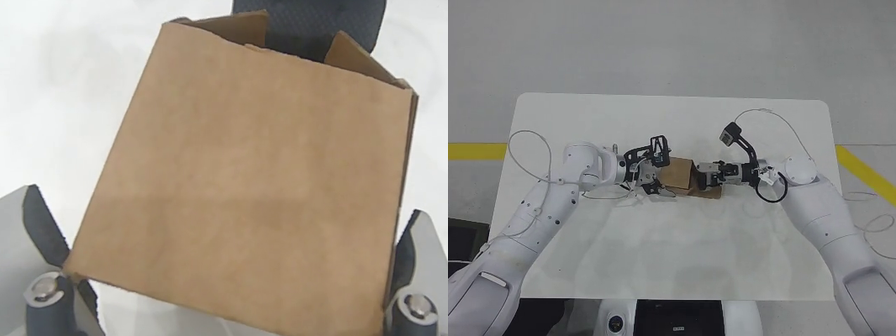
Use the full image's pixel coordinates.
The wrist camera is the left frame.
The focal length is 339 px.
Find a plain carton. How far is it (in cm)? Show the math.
Location: (257, 159)
Edge pixels: (119, 128), (399, 208)
Apparent size = sqrt((399 - 119)^2 + (208 - 128)^2) = 291 px
Actual size ≈ 8.1 cm
Distance = focal length * actual size / apparent size = 339 * 8.1 / 291 = 9.4 cm
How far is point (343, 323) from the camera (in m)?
0.086
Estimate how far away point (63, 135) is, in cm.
17.7
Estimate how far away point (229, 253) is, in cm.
8.6
